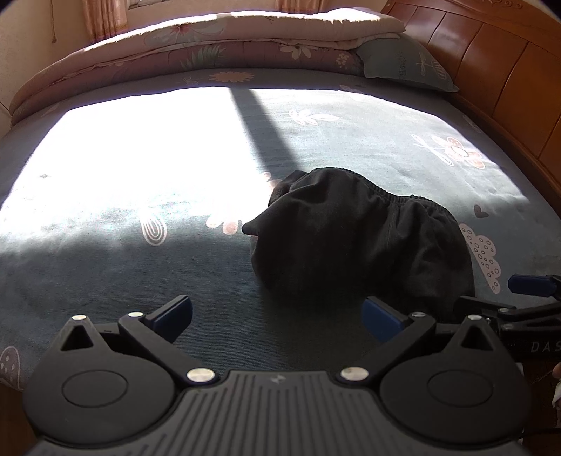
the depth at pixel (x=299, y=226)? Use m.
0.251 m
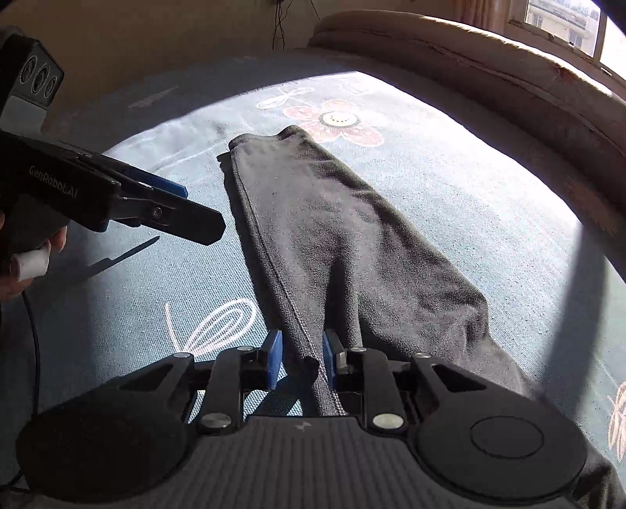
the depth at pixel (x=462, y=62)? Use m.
0.550 m
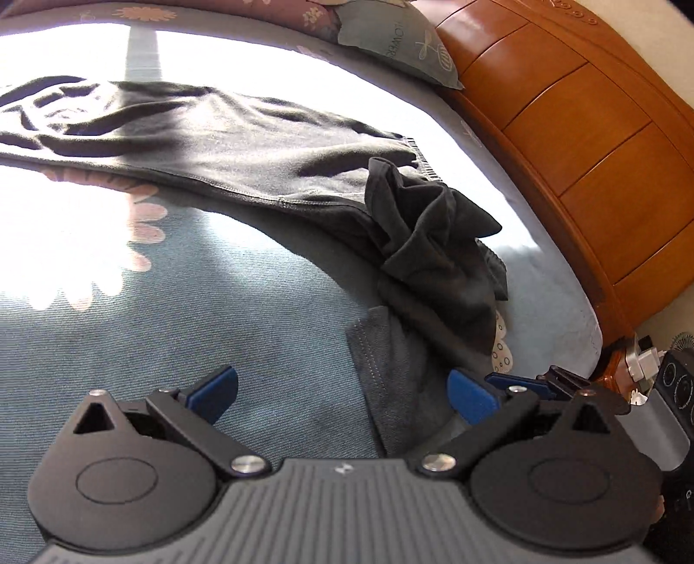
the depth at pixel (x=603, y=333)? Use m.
0.572 m
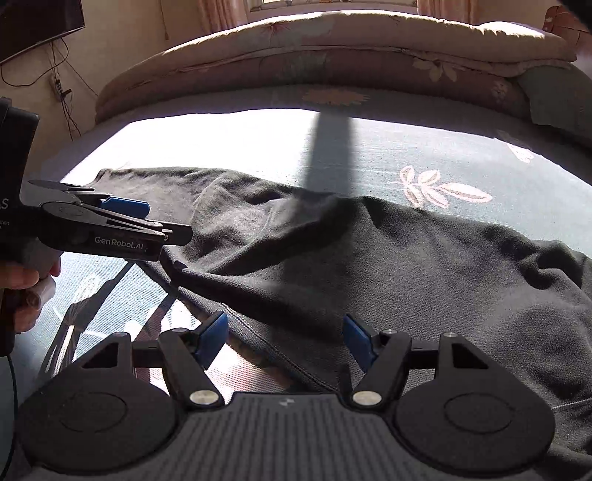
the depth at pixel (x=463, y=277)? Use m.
0.176 m
